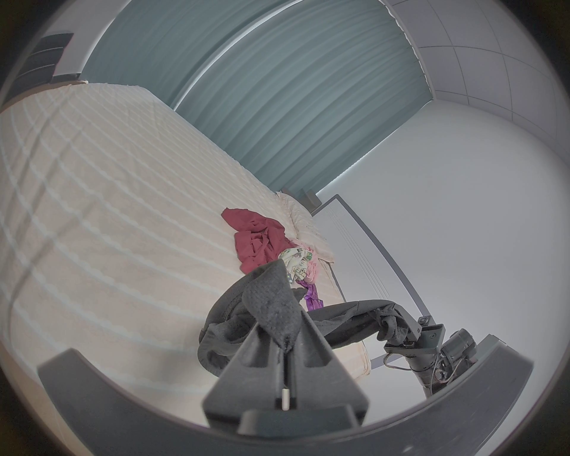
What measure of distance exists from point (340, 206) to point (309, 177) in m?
0.547

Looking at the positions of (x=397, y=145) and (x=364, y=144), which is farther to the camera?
(x=364, y=144)

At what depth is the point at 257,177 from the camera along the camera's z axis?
166.0 cm

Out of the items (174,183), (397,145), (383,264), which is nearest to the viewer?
(174,183)

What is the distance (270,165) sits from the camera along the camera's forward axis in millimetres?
1600

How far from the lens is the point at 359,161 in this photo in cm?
166.9

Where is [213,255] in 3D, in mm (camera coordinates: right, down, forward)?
(-213, 83, 430)

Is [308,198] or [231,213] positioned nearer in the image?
[231,213]

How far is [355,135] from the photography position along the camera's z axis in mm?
1506

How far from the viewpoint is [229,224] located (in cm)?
59.0

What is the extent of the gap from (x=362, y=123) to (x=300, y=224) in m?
1.407

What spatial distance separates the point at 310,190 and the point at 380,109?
1316 mm

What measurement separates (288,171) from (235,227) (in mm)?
1285

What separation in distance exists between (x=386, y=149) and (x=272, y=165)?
1328 millimetres

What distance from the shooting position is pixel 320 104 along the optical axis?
4.093 ft

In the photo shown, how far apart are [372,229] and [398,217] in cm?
23.1

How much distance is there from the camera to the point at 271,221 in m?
0.782

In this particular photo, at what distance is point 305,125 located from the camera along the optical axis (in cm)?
137.3

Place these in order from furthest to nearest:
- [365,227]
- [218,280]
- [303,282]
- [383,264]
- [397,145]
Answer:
[397,145] > [365,227] > [383,264] > [303,282] > [218,280]

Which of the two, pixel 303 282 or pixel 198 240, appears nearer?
pixel 198 240

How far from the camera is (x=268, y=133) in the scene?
1.373 meters

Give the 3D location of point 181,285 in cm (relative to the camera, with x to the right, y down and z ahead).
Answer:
(-23.4, 13.1, 29.8)

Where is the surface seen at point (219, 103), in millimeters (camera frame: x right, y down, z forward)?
(-595, -1131, 1102)
